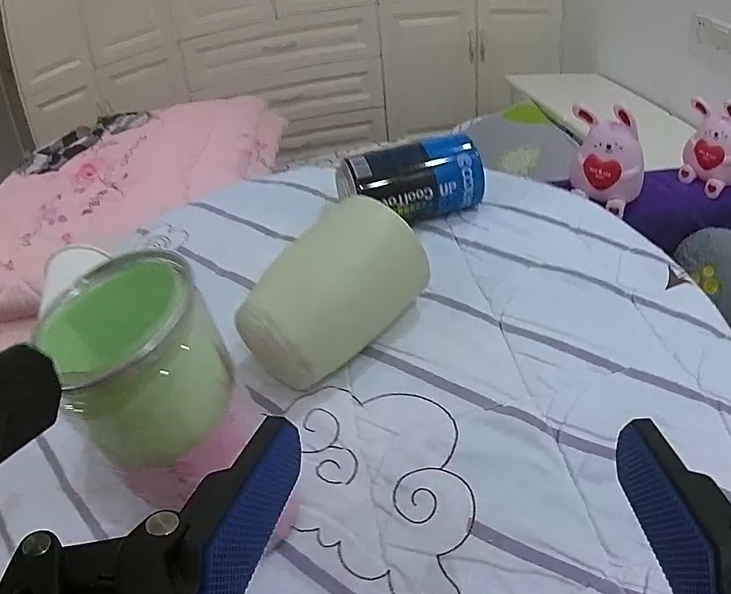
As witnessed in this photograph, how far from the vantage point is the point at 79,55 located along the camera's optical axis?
5.010ft

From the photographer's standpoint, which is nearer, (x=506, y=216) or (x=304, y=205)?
(x=506, y=216)

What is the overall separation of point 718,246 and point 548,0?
1536 mm

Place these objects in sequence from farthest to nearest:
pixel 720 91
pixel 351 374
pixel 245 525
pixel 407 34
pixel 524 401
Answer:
pixel 407 34, pixel 720 91, pixel 351 374, pixel 524 401, pixel 245 525

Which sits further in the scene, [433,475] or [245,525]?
[433,475]

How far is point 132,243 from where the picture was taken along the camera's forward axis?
1.419 ft

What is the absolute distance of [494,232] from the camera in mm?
365

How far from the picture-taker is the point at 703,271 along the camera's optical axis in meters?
0.589

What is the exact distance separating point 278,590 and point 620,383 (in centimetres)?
20.6

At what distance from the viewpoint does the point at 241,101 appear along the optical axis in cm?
136.3

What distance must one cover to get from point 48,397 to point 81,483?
20.4 centimetres

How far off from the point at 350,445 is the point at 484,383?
3.15 inches

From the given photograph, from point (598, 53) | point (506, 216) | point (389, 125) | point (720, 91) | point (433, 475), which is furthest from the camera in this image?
point (389, 125)

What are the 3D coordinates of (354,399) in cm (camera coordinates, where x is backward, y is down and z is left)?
(-26.4, 5.6, 0.7)

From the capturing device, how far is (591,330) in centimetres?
27.3

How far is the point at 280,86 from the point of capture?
5.765ft

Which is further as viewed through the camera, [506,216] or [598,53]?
[598,53]

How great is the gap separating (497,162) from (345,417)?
1.001 metres

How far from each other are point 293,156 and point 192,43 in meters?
0.639

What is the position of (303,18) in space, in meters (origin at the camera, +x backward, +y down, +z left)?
(-1.600, -1.030, 0.273)

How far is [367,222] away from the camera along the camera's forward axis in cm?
27.3

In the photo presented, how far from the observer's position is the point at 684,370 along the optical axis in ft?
0.774

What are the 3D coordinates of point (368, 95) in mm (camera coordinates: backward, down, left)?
(-1823, -798, 9)
